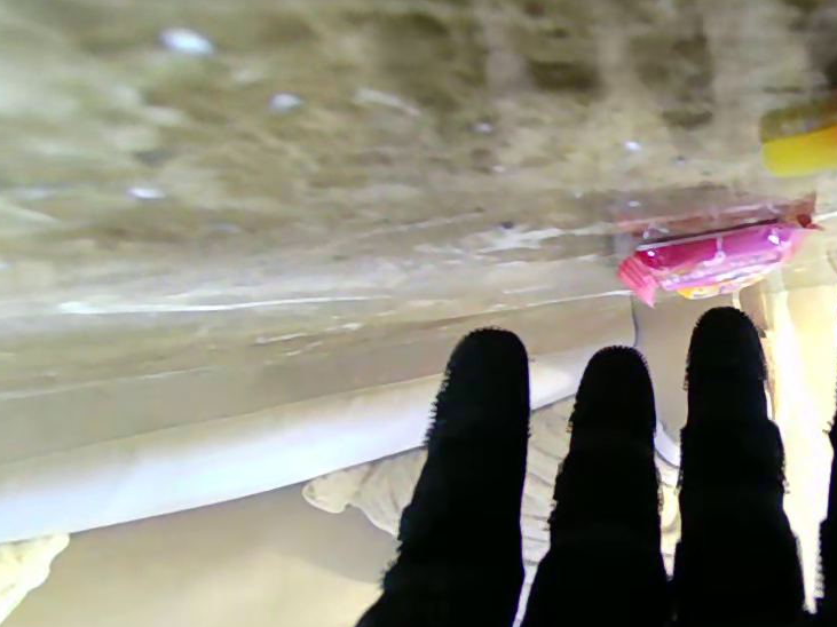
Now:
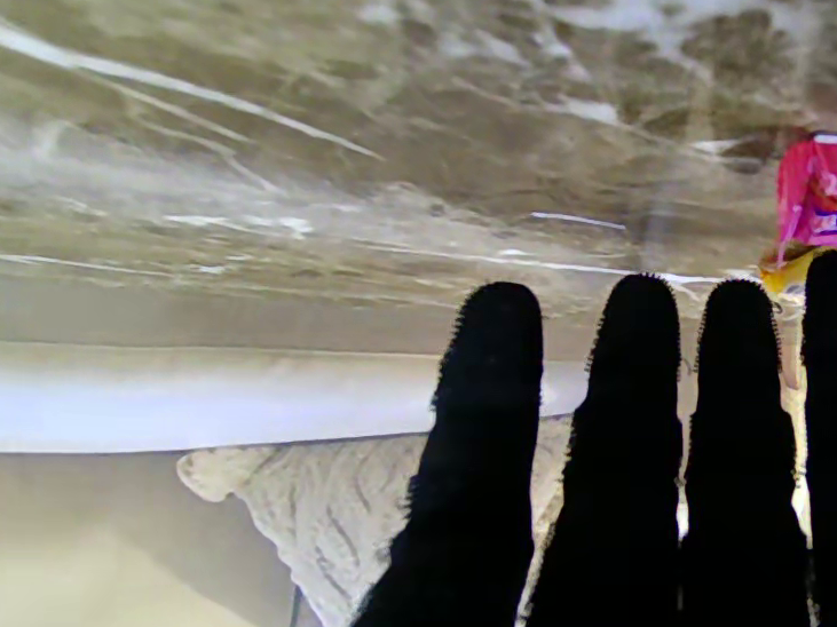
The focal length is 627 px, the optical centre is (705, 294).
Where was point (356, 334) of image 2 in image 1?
[405, 367]
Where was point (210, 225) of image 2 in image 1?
[294, 336]
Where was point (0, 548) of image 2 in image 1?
[198, 577]
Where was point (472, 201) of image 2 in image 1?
[464, 297]
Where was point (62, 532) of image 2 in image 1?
[237, 557]
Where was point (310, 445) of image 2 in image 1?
[395, 457]
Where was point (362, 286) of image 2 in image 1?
[402, 338]
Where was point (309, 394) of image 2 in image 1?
[383, 419]
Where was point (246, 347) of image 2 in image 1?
[326, 395]
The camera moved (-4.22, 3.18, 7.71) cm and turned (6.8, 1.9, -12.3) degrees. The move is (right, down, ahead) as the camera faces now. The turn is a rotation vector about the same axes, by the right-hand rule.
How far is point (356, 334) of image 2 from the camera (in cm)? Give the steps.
Match in image 1: (405, 367)
Lens distortion: small
With the camera's turn undone = (405, 367) rotated by (-6.8, -1.9, 12.3) degrees = (357, 374)
Parallax in y = 374 − 334 = 40 px
Pixels from centre = 374 − 294 = 80 px
Depth = (focal length × move down − pixels from centre × move ahead) / parallax = (627 × 3.18 − 80 × 7.71) / 40 = (1993.86 − 616.8) / 40 = 1377.06 / 40 = 34.4 cm
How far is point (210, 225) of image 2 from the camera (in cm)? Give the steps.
Match in image 1: (294, 336)
Lens distortion: small
With the camera's turn undone = (294, 336) rotated by (-6.8, -1.9, 12.3) degrees = (253, 319)
Parallax in y = 319 − 225 = 94 px
Pixels from centre = 319 − 294 = 25 px
Depth = (focal length × move down − pixels from centre × move ahead) / parallax = (627 × 3.18 − 25 × 7.71) / 94 = (1993.86 − 192.75) / 94 = 1801.11 / 94 = 19.2 cm
